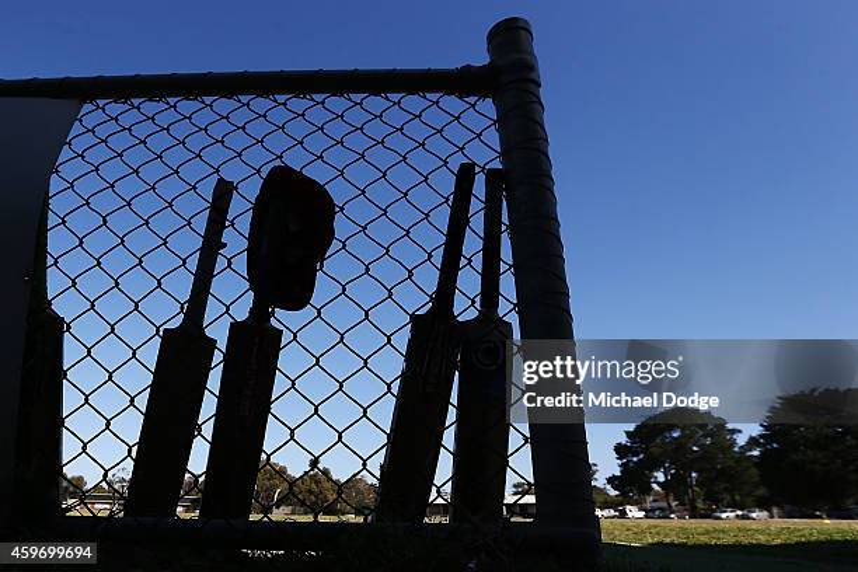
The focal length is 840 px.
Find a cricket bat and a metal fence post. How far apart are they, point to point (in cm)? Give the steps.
Cricket bat: at (425, 379), depth ≈ 188.2 cm
Metal fence post: at (539, 267), depth ≈ 192.1 cm
Difference across the image ≈ 36.2 cm
Depth difference = 192.1 − 188.2 = 3.9 cm
Total distance = √(difference across the image² + depth difference²) = √(36.2² + 3.9²) = 36.4 cm
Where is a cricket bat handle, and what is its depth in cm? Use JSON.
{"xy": [209, 253], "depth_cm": 200.7}
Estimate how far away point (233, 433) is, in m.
1.85
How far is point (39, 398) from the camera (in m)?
1.87
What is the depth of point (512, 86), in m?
2.17
